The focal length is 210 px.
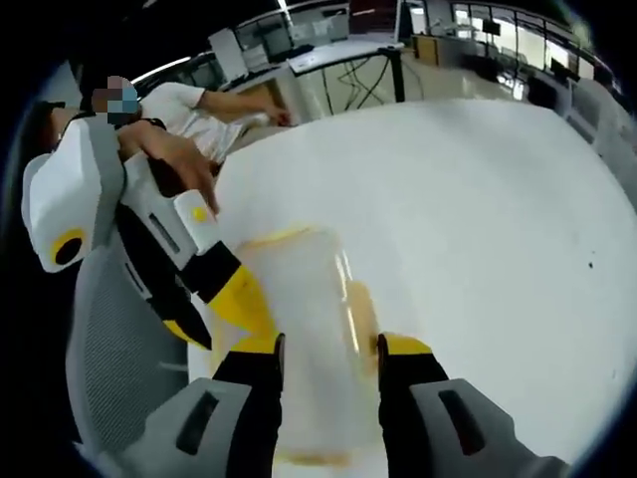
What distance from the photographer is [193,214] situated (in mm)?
83

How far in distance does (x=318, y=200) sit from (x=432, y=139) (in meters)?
0.228

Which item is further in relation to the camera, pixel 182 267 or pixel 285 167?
pixel 285 167

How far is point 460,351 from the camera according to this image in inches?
5.63

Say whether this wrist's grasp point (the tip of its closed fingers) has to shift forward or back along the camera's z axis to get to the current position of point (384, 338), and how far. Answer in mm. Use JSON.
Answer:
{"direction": "back", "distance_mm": 26}

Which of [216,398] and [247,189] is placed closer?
[216,398]

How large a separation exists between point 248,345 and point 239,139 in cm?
86.3

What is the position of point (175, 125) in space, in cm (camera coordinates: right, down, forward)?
(-57.8, -44.5, 56.2)

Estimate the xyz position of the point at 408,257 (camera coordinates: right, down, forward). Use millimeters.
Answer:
(84, 16, 205)

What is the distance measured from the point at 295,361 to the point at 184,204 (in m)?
0.168

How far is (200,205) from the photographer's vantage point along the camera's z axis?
0.088 metres

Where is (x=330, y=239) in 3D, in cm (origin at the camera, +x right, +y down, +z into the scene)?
(0.5, -0.3, 24.1)

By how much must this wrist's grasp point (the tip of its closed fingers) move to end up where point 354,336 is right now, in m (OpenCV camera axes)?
(0.014, 0.031, 0.051)

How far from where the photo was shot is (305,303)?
0.683ft

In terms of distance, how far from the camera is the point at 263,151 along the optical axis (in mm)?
406

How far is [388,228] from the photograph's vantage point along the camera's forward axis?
0.754 ft

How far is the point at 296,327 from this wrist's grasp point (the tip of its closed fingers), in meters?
0.086

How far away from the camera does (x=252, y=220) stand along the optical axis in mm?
295

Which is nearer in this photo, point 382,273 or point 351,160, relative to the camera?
point 382,273

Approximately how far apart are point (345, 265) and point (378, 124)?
29.9cm

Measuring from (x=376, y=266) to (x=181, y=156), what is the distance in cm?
19.7

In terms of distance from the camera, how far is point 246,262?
25.7cm

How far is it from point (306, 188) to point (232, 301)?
0.232 m

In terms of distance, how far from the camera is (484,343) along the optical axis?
0.452ft

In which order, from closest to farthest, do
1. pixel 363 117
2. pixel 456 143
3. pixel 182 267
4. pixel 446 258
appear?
pixel 182 267 → pixel 446 258 → pixel 456 143 → pixel 363 117

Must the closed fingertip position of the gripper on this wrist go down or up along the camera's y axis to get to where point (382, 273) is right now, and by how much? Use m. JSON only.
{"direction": "up", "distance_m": 0.024}

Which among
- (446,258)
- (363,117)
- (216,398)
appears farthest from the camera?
(363,117)
